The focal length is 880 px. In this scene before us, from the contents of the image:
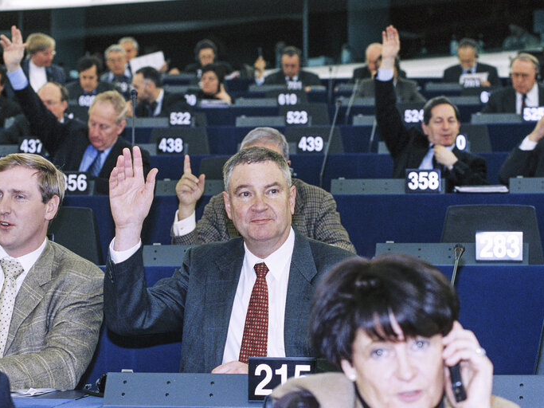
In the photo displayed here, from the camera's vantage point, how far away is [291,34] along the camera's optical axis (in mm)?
16707

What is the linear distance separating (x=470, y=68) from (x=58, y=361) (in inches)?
375

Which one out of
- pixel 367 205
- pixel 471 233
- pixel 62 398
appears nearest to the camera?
pixel 62 398

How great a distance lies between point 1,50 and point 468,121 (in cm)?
1107

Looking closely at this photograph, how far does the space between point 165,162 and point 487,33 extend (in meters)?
11.4

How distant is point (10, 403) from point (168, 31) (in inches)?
641

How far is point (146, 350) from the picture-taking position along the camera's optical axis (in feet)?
9.74

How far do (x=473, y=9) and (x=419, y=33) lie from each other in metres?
1.05

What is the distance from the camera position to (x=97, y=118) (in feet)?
17.6

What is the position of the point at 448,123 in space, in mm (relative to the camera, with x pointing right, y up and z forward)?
(1040, 473, 5197)

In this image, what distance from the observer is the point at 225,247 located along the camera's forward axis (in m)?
2.75

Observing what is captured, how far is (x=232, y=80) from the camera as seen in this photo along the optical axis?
12316 mm

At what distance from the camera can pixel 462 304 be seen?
9.99 feet

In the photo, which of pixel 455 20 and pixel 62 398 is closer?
pixel 62 398

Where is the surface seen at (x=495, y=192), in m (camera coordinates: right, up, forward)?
(1.13, 0.06, 4.46)

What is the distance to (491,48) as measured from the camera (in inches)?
629

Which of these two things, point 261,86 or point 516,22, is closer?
point 261,86

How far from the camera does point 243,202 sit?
264cm

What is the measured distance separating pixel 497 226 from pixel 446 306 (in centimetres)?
249

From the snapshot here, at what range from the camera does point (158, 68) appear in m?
11.9

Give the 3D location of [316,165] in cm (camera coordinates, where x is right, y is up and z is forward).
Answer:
(30, 26, 591)

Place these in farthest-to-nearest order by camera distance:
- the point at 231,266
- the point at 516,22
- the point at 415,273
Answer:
1. the point at 516,22
2. the point at 231,266
3. the point at 415,273

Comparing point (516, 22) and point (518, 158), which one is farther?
point (516, 22)
